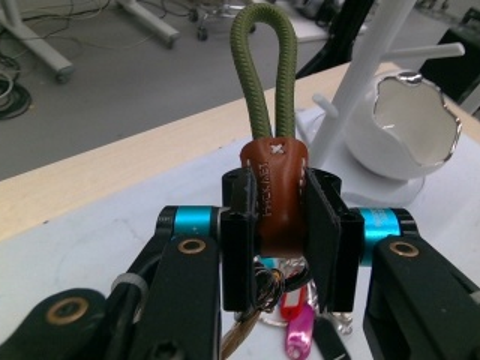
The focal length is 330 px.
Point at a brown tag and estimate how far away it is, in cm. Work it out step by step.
Location: (275, 155)
Edges: (273, 138), (273, 255)
Size in pixels = 255 − 138 = 117 px
Physical size ≈ 3.7 cm
Distance from the camera = focal length × physical size ÷ size in pixels = 330 × 3.7 ÷ 117 = 10.4 cm
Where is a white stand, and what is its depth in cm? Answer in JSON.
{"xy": [8, 18], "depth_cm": 134.6}
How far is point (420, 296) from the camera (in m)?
0.055
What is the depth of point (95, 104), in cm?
127.8
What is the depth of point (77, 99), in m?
1.270
